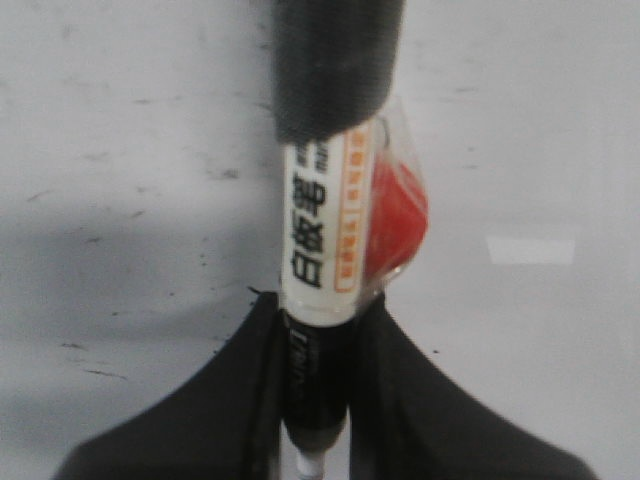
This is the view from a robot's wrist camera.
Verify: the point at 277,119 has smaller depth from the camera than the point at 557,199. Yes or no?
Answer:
Yes
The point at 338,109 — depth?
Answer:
0.077 meters
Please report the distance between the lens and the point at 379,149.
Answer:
0.096 meters
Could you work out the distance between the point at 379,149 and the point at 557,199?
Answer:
0.052 meters
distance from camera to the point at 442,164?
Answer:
0.115 meters
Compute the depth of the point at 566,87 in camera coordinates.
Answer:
0.104 meters
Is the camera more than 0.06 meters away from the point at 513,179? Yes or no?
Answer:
Yes
